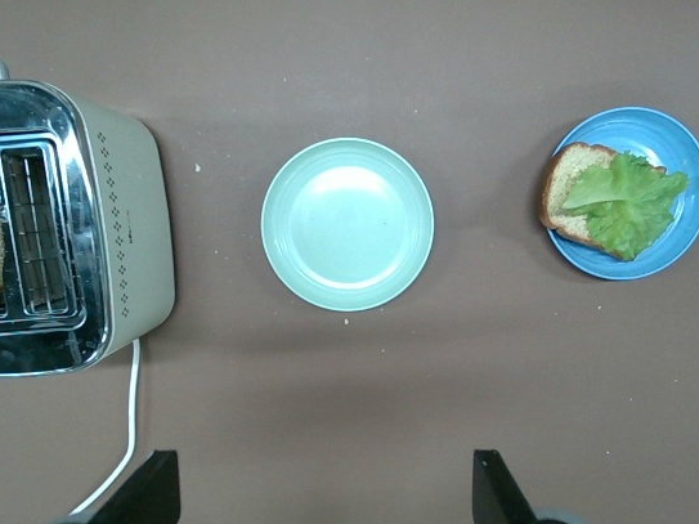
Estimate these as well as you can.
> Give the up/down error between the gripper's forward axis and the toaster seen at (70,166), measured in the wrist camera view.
127 millimetres up in the tool frame.
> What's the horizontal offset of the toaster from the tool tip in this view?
My estimate is 227 millimetres to the left.
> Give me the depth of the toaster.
Looks like 406 millimetres.
